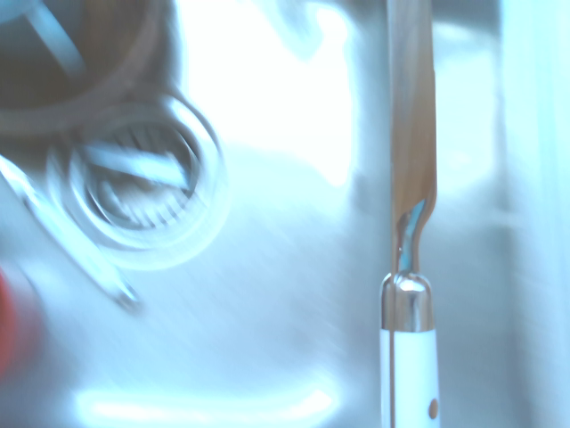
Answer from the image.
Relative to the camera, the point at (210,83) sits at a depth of 37.5 cm.
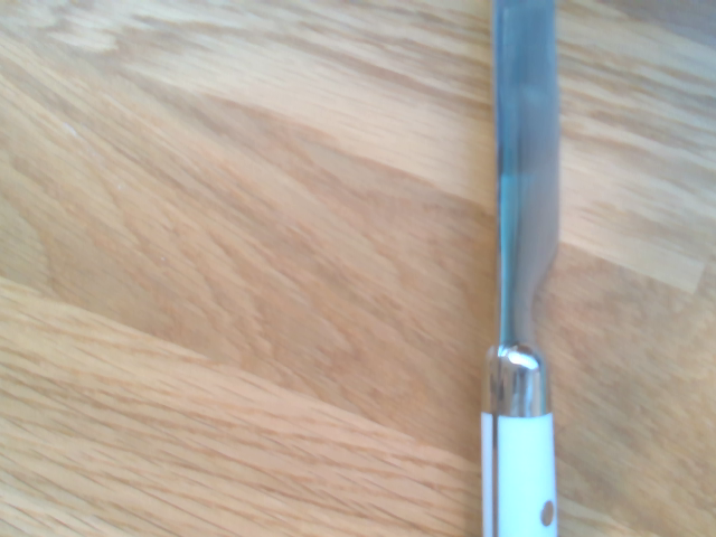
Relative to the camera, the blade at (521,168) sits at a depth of 14.0 cm.
